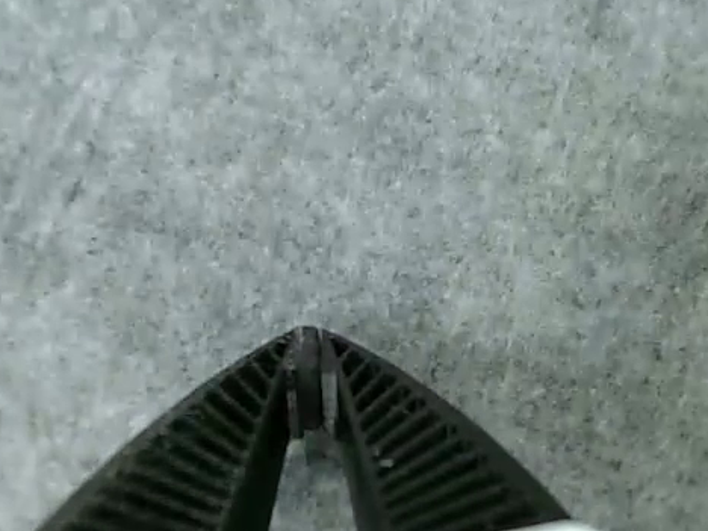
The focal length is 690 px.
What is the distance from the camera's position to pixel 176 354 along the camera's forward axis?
0.132 metres

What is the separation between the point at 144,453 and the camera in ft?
0.313

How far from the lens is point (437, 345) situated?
134 mm

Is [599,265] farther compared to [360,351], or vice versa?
[599,265]

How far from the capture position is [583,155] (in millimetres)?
137

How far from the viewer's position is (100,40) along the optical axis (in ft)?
0.436

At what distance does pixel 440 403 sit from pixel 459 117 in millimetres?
60

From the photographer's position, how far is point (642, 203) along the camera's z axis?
0.138 metres

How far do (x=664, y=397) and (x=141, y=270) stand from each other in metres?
0.105

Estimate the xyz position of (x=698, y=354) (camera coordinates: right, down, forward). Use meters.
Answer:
(0.068, 0.017, 0.137)

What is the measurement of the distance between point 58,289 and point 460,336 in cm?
7.8

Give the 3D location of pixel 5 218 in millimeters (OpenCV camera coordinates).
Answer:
(-67, -9, 131)

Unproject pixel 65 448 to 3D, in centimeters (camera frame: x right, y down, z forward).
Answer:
(-5.4, 3.4, 13.1)

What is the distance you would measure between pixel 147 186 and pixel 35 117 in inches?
1.00

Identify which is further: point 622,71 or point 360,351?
point 622,71

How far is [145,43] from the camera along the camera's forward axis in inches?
5.25

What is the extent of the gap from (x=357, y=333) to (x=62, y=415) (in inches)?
2.27

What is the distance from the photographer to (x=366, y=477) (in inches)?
3.57

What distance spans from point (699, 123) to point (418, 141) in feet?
0.188

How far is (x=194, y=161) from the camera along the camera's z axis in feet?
0.436
